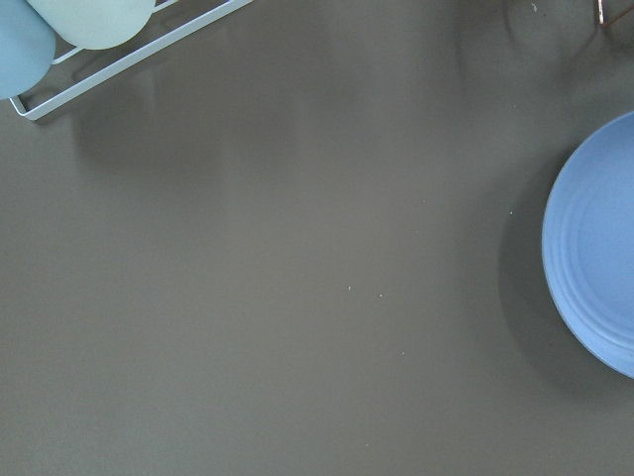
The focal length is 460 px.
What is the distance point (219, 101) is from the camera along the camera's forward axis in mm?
381

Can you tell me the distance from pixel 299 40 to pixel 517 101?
191 mm

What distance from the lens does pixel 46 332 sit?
1.230 ft

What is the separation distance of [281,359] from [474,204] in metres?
0.207

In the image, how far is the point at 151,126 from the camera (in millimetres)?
379

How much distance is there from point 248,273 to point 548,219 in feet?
0.821

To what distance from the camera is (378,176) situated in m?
0.385

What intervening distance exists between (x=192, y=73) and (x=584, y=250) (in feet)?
1.183

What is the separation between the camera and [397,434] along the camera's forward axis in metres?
0.383

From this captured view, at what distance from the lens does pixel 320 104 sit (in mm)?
384

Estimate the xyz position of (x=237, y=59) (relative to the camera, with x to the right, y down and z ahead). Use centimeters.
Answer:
(-6.6, -15.0, 38.2)

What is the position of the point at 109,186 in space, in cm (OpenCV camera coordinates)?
(-17.0, -4.4, 37.8)

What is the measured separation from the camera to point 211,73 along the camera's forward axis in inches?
15.02

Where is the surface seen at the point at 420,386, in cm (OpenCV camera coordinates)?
(8.6, 12.2, 38.4)

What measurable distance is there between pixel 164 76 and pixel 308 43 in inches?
4.82

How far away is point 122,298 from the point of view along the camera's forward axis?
37.7 cm

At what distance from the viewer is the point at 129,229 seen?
378 mm

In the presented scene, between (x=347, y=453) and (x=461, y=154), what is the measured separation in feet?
0.878
